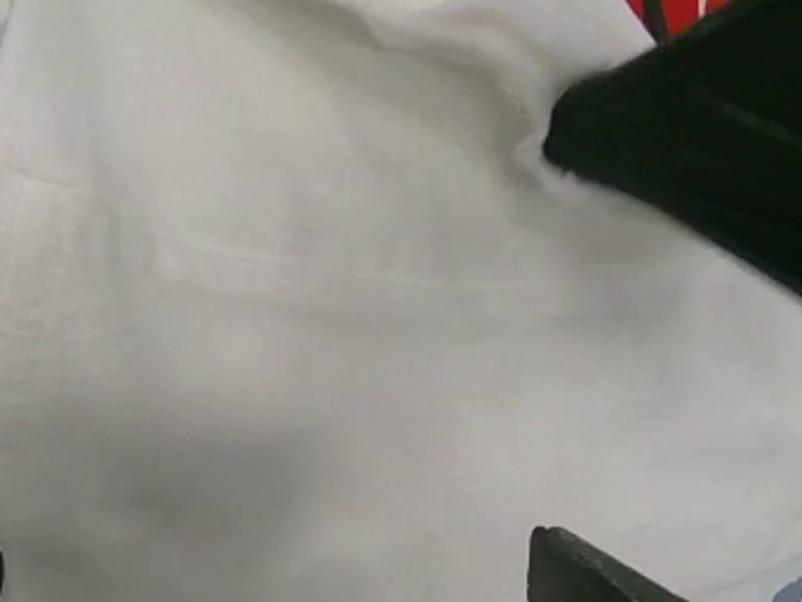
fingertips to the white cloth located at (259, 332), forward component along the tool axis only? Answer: Estimated 5.1 centimeters.
